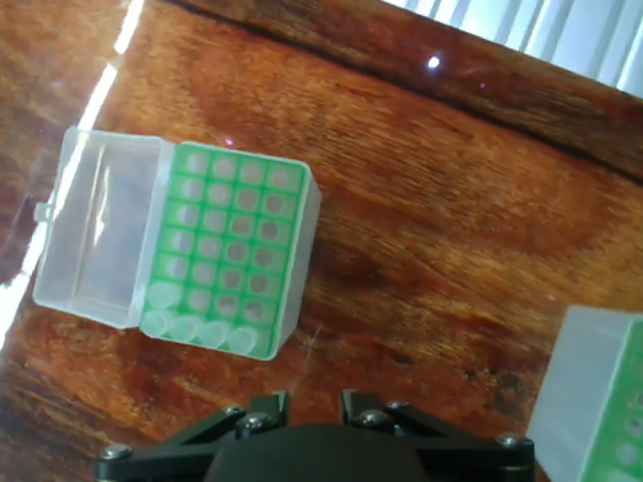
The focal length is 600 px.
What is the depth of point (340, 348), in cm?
50.4
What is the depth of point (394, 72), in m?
0.507
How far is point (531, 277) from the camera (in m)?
0.497
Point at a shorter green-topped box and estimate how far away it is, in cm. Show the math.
Pixel: (182, 263)
Edge pixels: (154, 336), (191, 143)
Size in the image = sqrt((191 - 154)^2 + (336 - 143)^2) = 197 px
Actual size ≈ 12.1 cm
Depth = focal length * actual size / size in the image = 600 * 12.1 / 197 = 36.9 cm
